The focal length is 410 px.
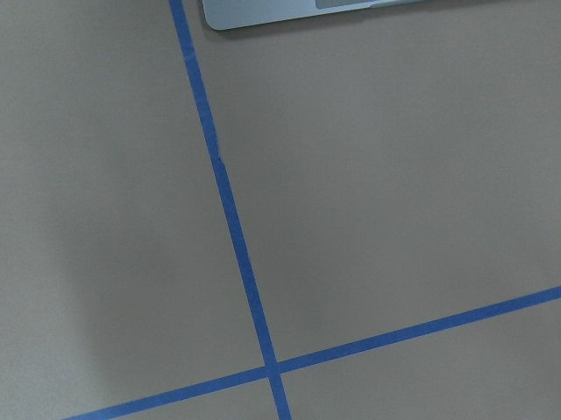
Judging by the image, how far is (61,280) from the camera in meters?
0.325

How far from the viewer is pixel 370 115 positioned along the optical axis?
1.075 feet

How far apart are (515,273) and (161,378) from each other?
1.006 feet

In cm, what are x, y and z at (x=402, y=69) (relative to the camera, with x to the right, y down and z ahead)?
(9.8, -11.4, 32.7)

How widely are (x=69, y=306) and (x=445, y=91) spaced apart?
0.349 m

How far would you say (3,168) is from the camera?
0.318m

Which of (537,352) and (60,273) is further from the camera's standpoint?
(537,352)

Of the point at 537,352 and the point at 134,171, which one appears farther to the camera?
the point at 537,352

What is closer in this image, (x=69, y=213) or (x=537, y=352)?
(x=69, y=213)

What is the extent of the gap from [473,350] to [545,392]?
7.6 cm

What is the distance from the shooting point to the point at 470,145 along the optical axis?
1.093ft

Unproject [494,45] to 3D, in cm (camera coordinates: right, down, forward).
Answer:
(17.4, -13.6, 32.9)

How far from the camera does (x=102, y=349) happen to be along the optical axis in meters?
0.329

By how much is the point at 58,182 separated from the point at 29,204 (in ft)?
0.095

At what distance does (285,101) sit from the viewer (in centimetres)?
32.4

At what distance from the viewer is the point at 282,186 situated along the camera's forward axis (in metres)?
0.328

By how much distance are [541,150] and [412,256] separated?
0.457 feet

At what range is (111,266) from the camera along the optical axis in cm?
32.6

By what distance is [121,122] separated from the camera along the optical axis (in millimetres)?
319

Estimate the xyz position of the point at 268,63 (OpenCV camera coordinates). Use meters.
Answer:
(-0.009, -0.117, 0.322)

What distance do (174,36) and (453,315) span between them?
0.320 m
